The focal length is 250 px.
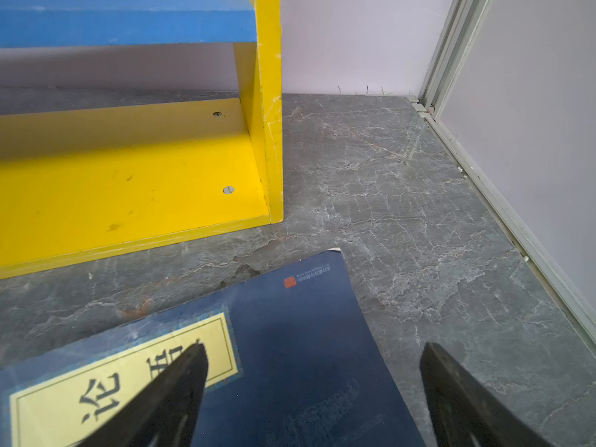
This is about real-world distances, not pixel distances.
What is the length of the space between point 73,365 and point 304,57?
0.41 metres

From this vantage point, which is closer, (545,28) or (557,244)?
(557,244)

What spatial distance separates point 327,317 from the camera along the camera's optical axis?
157 millimetres

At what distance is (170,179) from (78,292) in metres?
0.10

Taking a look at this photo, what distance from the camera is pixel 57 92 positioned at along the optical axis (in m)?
0.36

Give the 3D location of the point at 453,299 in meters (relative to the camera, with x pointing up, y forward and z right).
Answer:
(-0.054, 0.186, 0.118)

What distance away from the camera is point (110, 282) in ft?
0.62

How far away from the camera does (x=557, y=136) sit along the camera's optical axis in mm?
222

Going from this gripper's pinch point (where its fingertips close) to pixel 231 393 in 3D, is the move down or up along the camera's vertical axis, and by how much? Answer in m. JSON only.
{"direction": "down", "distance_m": 0.035}

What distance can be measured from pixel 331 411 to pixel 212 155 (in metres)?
0.23

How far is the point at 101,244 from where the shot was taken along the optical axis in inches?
7.56

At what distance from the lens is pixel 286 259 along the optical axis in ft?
0.67

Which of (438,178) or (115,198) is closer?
(115,198)

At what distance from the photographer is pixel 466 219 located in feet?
0.77

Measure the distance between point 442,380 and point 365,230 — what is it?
0.15 m

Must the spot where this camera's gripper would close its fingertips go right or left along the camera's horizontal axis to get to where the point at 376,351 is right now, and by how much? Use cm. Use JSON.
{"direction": "right", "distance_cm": 4.3}

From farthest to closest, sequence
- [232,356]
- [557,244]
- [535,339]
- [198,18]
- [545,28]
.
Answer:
[545,28] → [557,244] → [535,339] → [232,356] → [198,18]

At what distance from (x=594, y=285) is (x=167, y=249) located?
33.6 centimetres

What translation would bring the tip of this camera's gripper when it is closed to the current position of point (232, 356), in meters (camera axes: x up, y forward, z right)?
(-0.021, 0.048, -0.041)

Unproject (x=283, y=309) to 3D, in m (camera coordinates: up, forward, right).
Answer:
(-0.049, 0.156, -0.008)

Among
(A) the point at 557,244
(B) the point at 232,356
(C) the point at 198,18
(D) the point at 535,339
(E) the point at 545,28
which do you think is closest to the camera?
(C) the point at 198,18

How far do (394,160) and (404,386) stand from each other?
0.22m

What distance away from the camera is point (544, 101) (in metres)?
0.24

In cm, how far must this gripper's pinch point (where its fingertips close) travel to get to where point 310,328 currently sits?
6.0

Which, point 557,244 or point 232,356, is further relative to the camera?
point 557,244

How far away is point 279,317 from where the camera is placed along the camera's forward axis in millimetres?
154

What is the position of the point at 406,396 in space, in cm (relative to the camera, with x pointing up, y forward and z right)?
(-9.8, 15.1, 6.6)
